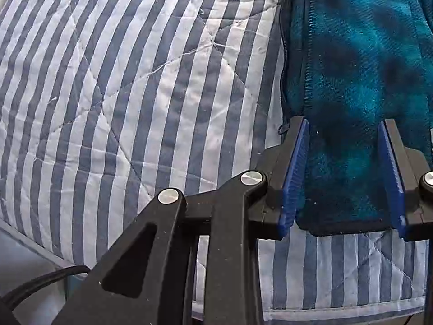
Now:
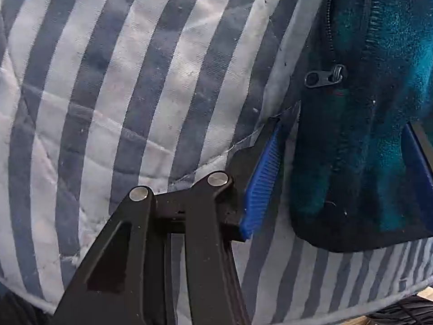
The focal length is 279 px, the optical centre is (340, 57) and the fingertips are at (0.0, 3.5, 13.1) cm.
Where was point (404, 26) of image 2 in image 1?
[330, 81]
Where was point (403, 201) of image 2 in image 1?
[378, 195]
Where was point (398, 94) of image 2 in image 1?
[342, 124]
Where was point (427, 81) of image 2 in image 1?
[373, 109]
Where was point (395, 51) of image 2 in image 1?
[326, 98]
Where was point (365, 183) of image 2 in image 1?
[332, 185]
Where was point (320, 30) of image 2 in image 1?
[283, 100]
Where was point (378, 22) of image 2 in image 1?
[309, 85]
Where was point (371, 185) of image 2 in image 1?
[339, 187]
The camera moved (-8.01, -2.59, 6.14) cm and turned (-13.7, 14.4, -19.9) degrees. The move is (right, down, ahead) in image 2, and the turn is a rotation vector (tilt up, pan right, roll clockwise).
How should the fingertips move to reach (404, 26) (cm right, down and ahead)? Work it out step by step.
Match in image 1: (330, 81)
Lens distortion: small
With the camera's turn undone = (330, 81) rotated by (13.7, -14.4, 19.9) degrees = (262, -3)
Shift in x = 262 - 404 = -142 px
Pixels from centre = 262 - 340 = -78 px
Depth = (focal length × move right - pixels from centre × move ahead) / shift = (279 × (-8.01) - (-78) × 6.14) / (-142) = (-2234.79 - (-478.92)) / (-142) = -1755.87 / (-142) = 12.4 cm
Right of the camera = (x - centre x) × depth / focal length = (404 - 340) × 12.4 / 279 = 2.8 cm
Down from the camera = (y - centre y) × depth / focal length = (26 - 57) × 12.4 / 279 = -1.4 cm
Offset = (right, down, depth) - fingertips = (2.8, -1.4, 12.4) - (0.0, 3.5, 13.1) = (2.8, -4.9, -0.7) cm
Would the fingertips close on that exact spot? no
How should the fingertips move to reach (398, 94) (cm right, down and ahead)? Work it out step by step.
Match in image 1: (342, 124)
Lens distortion: small
With the camera's turn undone = (342, 124) rotated by (13.7, -14.4, 19.9) degrees = (261, 43)
Shift in x = 261 - 398 = -137 px
Pixels from centre = 261 - 340 = -79 px
Depth = (focal length × move right - pixels from centre × move ahead) / shift = (279 × (-8.01) - (-79) × 6.14) / (-137) = (-2234.79 - (-485.06)) / (-137) = -1749.73 / (-137) = 12.8 cm
Right of the camera = (x - centre x) × depth / focal length = (398 - 340) × 12.8 / 279 = 2.7 cm
Down from the camera = (y - centre y) × depth / focal length = (94 - 57) × 12.8 / 279 = 1.7 cm
Offset = (right, down, depth) - fingertips = (2.7, 1.7, 12.8) - (0.0, 3.5, 13.1) = (2.7, -1.8, -0.3) cm
Would the fingertips close on that exact spot? no
